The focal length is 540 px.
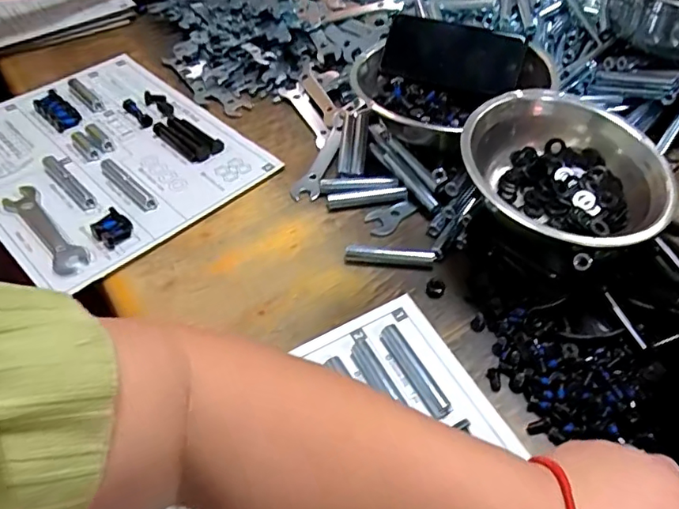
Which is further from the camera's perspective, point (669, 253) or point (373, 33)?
point (373, 33)

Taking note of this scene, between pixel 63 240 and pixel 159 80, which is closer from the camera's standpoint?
pixel 63 240

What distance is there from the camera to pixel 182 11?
847 millimetres

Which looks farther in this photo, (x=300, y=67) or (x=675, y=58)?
(x=300, y=67)

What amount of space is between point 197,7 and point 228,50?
0.120 m

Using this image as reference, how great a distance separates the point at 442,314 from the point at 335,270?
0.116m

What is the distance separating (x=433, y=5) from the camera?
76.2 cm

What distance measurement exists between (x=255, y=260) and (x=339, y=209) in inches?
4.29

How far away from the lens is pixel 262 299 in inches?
20.19

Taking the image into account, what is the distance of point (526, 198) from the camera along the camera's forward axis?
1.646 feet

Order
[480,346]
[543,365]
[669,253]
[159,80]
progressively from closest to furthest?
[543,365] → [480,346] → [669,253] → [159,80]

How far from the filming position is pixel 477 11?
73.6 centimetres

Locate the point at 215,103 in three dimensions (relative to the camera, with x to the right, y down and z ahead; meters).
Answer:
(-0.166, -0.203, 0.736)

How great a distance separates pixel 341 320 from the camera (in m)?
0.491

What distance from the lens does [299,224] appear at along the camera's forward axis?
57.9cm

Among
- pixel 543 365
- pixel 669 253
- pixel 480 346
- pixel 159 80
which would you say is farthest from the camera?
pixel 159 80

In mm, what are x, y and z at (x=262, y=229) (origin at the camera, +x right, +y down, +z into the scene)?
(-82, -26, 577)

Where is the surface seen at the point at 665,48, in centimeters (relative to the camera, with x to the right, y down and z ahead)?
(39.4, -24.9, 62.5)

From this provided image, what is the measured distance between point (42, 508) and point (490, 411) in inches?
12.56

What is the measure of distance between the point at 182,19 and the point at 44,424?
0.774 m

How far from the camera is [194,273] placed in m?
0.541

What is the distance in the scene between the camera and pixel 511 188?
51.6 cm

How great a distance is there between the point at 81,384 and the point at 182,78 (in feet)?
2.075
